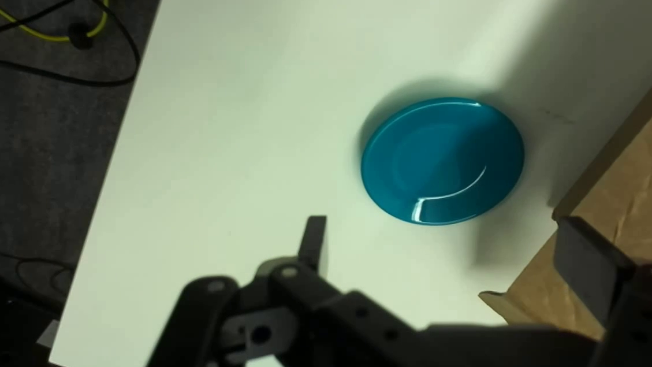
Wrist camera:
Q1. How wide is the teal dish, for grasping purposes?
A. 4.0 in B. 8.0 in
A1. A. 4.0 in

